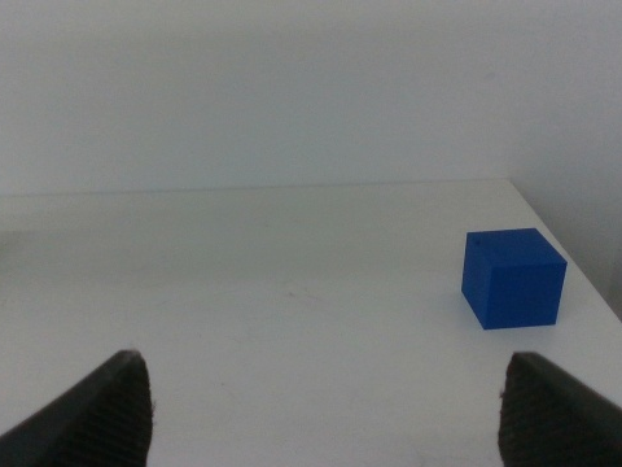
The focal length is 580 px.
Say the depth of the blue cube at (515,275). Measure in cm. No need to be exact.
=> 38 cm
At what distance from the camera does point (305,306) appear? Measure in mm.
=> 438 mm
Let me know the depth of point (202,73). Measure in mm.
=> 600 mm
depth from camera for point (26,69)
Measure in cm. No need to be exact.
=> 60 cm
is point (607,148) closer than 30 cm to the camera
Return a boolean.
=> false
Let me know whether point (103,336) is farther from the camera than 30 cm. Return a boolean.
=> true
